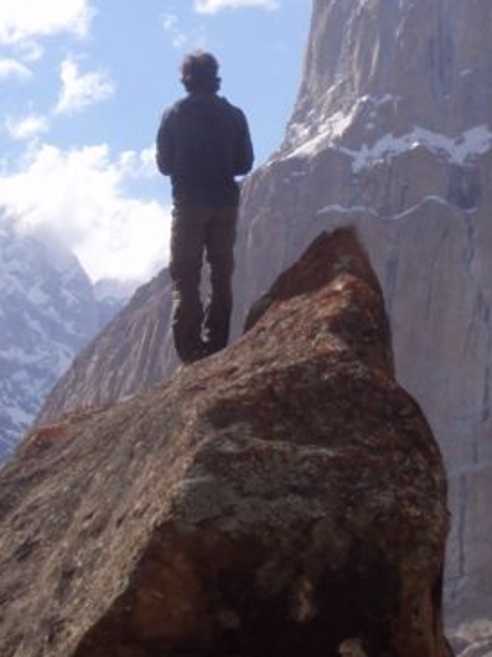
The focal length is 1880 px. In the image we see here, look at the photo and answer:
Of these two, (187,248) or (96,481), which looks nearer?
(96,481)

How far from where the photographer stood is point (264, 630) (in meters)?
7.52

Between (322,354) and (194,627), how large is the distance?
165 cm

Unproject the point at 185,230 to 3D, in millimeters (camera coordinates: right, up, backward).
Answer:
(-394, 639, -12308)

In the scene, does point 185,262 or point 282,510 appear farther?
point 185,262

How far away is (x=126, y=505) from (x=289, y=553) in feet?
3.57

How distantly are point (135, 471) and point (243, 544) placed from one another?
1284mm

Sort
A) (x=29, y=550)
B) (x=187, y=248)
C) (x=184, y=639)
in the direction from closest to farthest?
(x=184, y=639) < (x=29, y=550) < (x=187, y=248)

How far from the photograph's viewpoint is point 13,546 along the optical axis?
373 inches

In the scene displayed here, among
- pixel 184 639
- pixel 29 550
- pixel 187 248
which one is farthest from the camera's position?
pixel 187 248

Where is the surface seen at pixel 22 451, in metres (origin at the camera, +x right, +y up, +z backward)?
(-1.30, -0.71, -11.05)

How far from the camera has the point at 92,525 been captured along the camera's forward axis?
341 inches

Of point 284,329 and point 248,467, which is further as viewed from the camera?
point 284,329

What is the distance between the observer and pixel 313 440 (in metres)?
8.11

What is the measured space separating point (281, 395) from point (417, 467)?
74 cm

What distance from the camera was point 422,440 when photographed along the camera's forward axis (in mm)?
8193

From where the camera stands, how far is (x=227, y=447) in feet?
26.3

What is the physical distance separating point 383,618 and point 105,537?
1373mm

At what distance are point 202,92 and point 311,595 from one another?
5468mm

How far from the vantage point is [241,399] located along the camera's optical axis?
8.42 metres

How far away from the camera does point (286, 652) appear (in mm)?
7502

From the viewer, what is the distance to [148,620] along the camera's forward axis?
7511 millimetres

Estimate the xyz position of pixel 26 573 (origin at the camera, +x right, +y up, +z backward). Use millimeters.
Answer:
(-1018, -1130, -8837)
